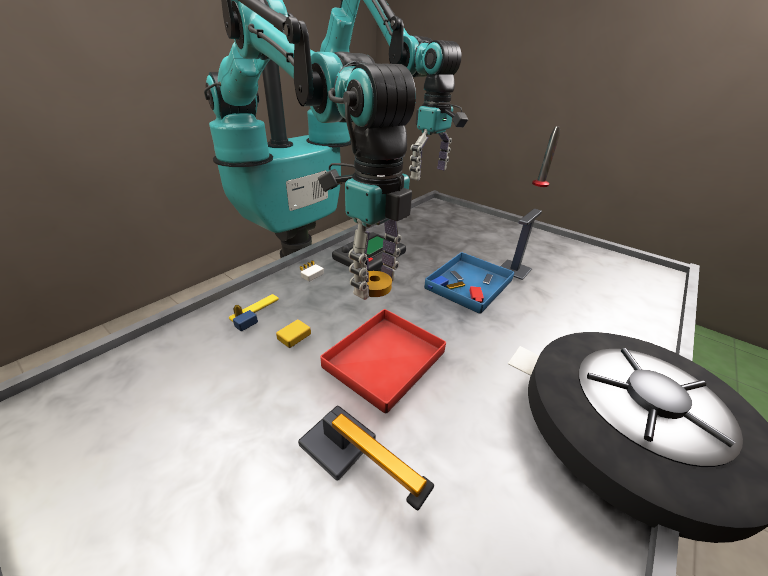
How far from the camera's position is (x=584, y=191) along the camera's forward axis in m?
2.070

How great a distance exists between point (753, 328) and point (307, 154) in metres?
2.435

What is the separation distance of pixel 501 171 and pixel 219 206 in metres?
1.830

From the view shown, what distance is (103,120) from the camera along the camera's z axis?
1.501 metres

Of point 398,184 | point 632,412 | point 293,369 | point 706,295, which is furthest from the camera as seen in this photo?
point 706,295

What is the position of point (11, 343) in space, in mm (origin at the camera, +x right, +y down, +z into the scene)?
(-1681, 250, 1550)

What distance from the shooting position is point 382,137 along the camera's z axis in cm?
40.5

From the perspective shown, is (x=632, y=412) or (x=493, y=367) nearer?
(x=632, y=412)

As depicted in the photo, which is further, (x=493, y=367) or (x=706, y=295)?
(x=706, y=295)

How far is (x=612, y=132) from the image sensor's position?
1867 mm

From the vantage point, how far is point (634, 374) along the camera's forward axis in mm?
511

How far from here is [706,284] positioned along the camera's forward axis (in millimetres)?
1889

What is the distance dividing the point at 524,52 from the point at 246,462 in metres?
2.394

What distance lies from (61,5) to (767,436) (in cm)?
228.2

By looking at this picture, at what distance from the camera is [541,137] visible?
209.2 cm

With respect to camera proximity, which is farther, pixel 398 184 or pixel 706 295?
pixel 706 295

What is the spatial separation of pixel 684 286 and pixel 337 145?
3.633 ft

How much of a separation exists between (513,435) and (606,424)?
12.4 cm

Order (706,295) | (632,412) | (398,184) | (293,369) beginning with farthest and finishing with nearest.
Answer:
(706,295), (293,369), (632,412), (398,184)

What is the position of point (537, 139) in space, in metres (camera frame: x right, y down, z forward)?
(0.943, -0.913, 2.111)

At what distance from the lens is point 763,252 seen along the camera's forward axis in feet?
5.557

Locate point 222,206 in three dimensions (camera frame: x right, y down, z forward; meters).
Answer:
(-0.976, -0.492, 2.075)

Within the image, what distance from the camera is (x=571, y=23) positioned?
178.3 cm
